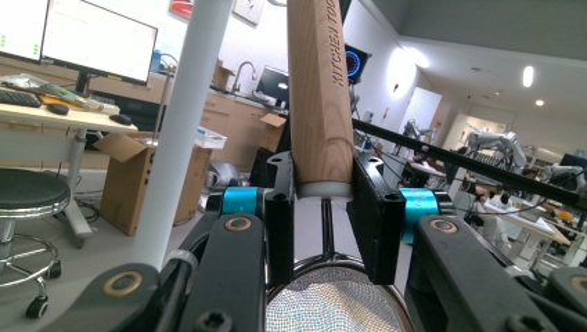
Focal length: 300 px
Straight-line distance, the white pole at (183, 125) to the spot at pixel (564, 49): 6.0 metres.
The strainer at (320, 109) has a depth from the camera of 0.1 metres.
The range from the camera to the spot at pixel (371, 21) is 4.9 metres.
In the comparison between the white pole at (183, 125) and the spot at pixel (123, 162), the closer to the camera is the white pole at (183, 125).
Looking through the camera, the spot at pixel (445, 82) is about 5.3 metres away.
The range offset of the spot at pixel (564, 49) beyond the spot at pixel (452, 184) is 1.0 metres.
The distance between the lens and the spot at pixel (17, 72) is 1.5 metres.
